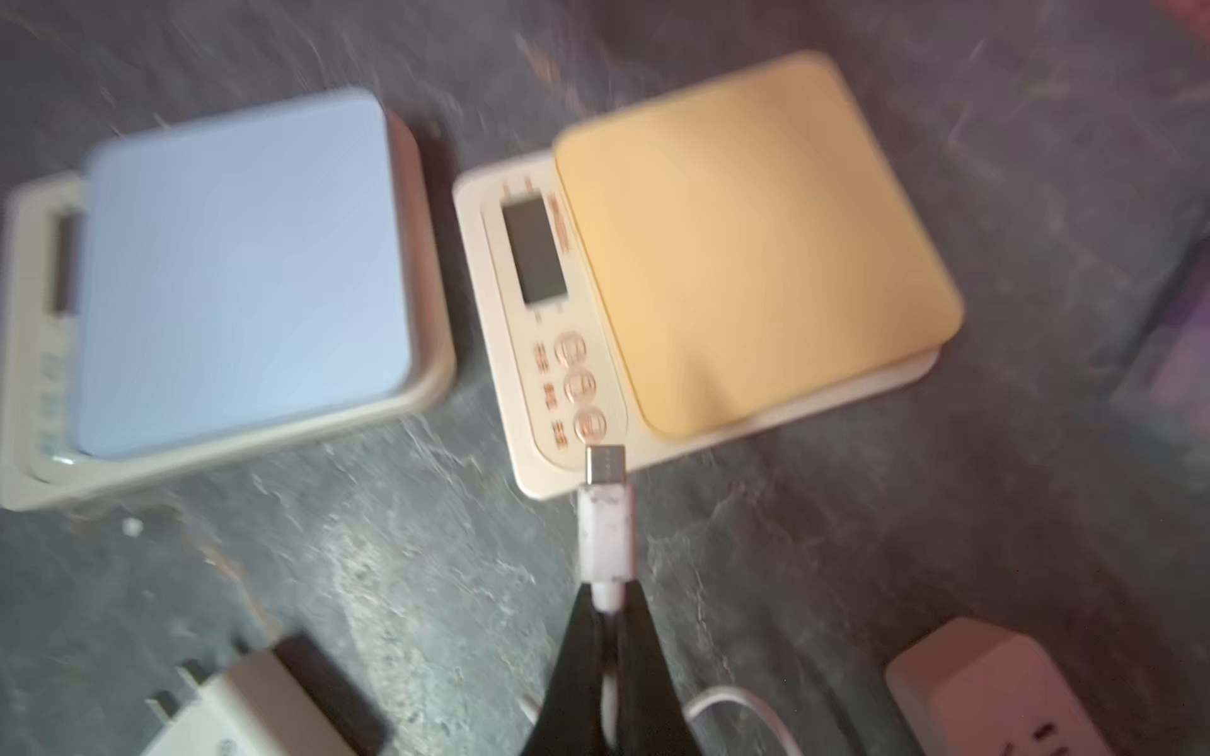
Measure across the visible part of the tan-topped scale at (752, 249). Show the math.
Actual span ≈ 17.7 cm
Edge pixels: (486, 336), (908, 201)
Span in the image = √((908 - 486)² + (336 - 201)²) = 443 px
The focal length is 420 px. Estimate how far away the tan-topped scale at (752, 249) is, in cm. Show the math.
Distance from the camera = focal length · actual span / span in the image = 420 · 17.7 / 443 = 16.8 cm
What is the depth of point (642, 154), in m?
0.176
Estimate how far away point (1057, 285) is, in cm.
19.7
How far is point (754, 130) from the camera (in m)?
0.178
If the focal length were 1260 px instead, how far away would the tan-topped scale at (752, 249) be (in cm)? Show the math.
Distance from the camera = focal length · actual span / span in the image = 1260 · 17.7 / 443 = 50.3 cm
